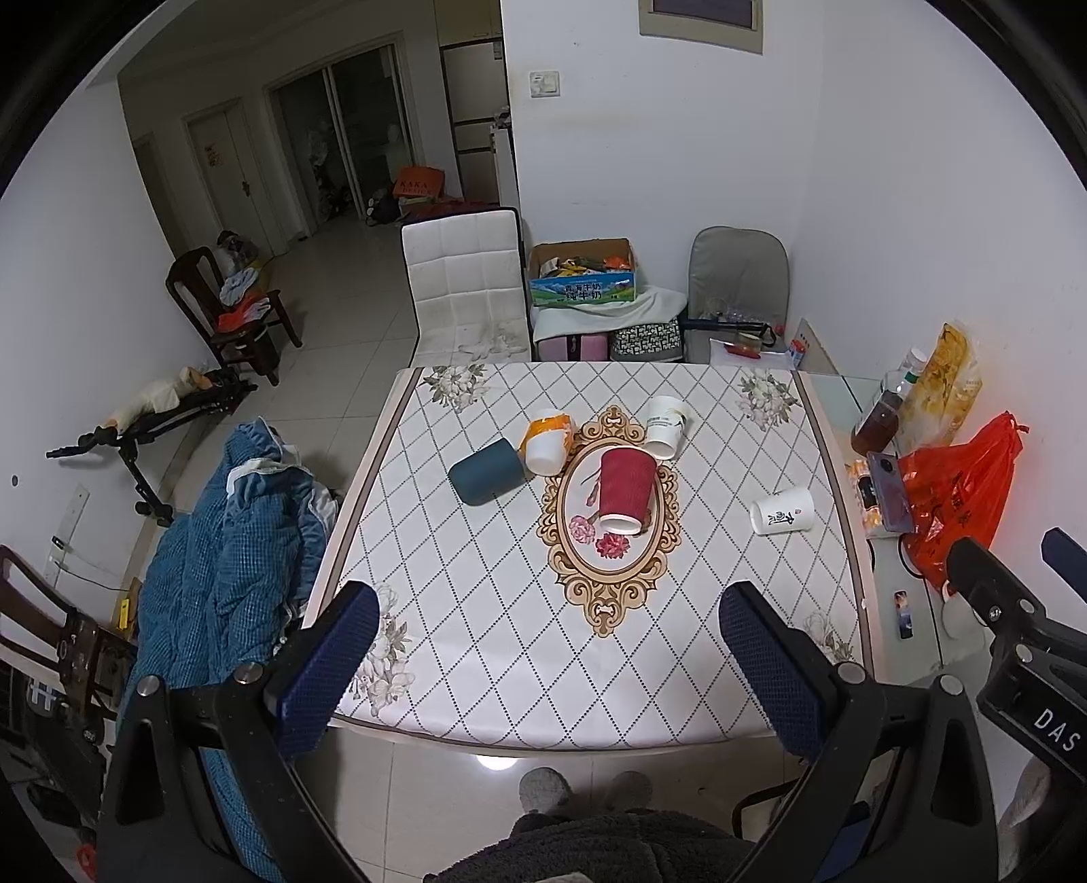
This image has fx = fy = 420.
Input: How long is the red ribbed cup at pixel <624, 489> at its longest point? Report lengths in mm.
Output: Approx. 135 mm
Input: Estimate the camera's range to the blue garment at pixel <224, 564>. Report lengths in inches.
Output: Approx. 33.6 in
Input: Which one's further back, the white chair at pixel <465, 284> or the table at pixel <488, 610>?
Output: The white chair
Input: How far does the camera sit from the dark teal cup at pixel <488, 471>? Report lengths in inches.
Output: Approx. 25.1 in
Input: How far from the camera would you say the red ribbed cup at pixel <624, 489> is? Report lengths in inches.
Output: Approx. 23.3 in
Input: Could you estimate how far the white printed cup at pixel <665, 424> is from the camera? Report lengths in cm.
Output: Approx. 67.1 cm
